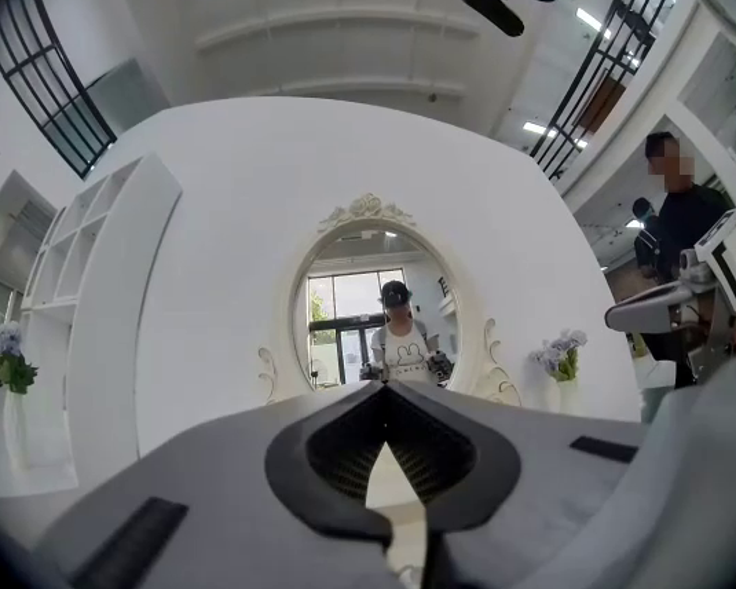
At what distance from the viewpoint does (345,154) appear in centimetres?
78.2

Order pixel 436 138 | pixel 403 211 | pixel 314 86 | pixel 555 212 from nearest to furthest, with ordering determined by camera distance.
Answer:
1. pixel 403 211
2. pixel 555 212
3. pixel 436 138
4. pixel 314 86

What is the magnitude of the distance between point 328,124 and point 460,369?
124.3 cm

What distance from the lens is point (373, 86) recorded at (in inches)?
119.32

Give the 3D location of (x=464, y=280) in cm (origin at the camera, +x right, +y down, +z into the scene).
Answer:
(27.5, -3.8, 55.5)

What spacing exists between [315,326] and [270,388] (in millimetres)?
195

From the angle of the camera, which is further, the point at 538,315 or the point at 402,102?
the point at 402,102

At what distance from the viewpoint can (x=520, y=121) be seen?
3.327 metres

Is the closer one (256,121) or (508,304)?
(508,304)

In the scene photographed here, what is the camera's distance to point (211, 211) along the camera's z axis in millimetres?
686

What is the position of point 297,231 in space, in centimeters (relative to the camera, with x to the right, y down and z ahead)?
(-23.1, -20.1, 64.2)

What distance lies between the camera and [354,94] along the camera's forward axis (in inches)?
125.60

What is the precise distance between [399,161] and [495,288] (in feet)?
2.103

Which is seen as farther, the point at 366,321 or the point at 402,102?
the point at 402,102

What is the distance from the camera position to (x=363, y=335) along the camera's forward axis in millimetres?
566

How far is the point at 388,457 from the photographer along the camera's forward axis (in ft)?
1.368

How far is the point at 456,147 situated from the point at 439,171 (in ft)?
0.854

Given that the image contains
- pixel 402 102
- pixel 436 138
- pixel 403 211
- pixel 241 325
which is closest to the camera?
pixel 241 325

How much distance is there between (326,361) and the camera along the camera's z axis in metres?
0.535

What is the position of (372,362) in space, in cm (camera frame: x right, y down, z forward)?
(1.0, 18.1, 54.1)

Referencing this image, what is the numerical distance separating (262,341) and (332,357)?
19.0cm

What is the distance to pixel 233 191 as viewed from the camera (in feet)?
2.356

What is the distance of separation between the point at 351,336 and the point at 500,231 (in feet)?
2.063
